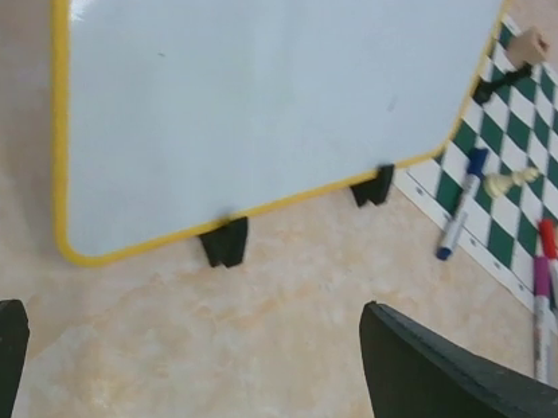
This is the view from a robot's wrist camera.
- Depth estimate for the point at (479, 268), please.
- around 537 millimeters
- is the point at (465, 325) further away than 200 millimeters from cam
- yes
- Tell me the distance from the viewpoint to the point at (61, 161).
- around 240 millimeters
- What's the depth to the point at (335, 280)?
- around 418 millimeters
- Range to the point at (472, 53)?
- around 451 millimeters
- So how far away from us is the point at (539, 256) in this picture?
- around 601 millimeters
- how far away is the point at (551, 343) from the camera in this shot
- around 580 millimeters
